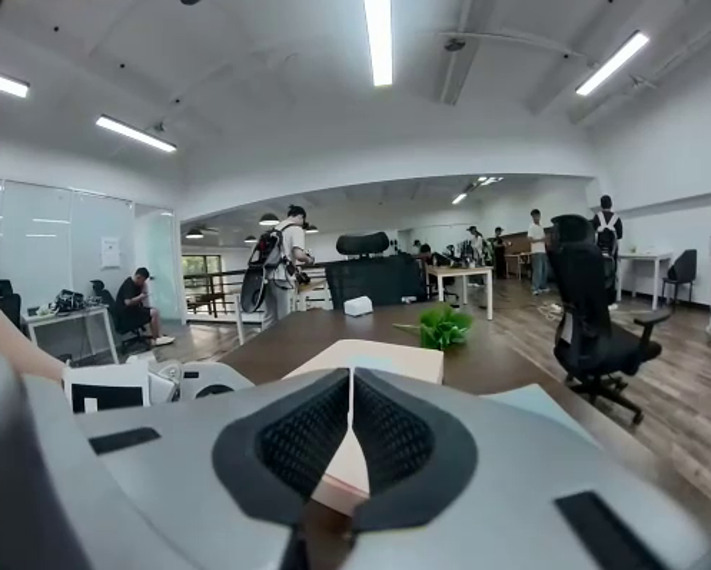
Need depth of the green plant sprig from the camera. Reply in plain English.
From the lens, the green plant sprig is about 1.8 ft away.

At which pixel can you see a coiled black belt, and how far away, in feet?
No coiled black belt in view, so I can't say.

